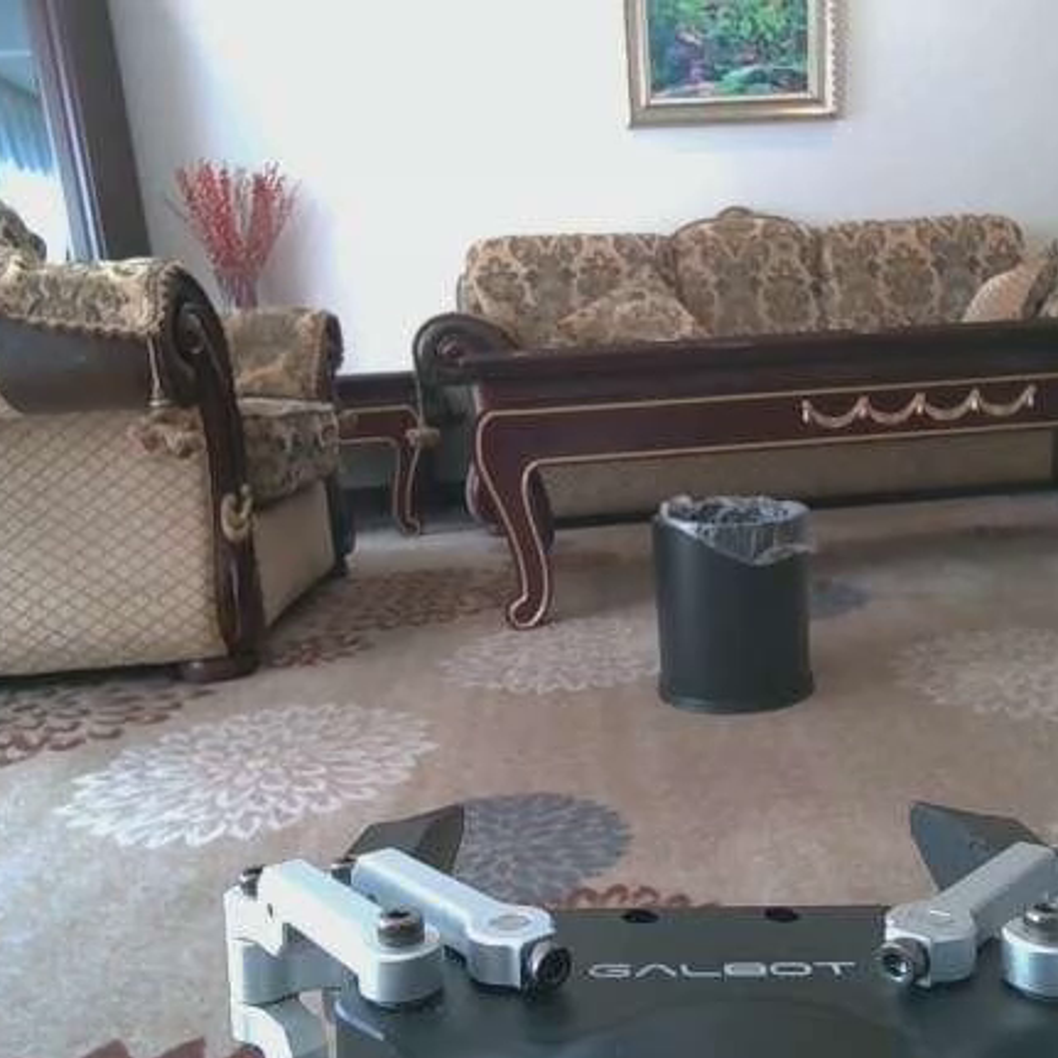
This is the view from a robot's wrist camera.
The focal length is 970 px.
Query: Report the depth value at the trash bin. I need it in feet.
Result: approx. 4.2 ft
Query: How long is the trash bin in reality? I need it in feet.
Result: approx. 1.0 ft
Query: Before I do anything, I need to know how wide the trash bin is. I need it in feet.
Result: approx. 0.7 ft
